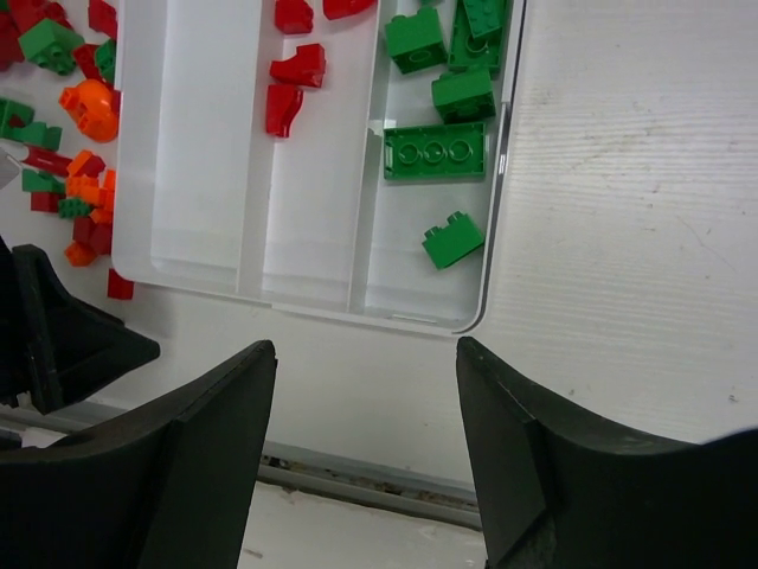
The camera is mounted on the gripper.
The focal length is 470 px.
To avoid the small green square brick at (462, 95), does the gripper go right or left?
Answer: Left.
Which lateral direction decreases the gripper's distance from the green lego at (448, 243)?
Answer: Right.
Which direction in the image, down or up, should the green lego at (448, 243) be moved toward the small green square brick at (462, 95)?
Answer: Up.
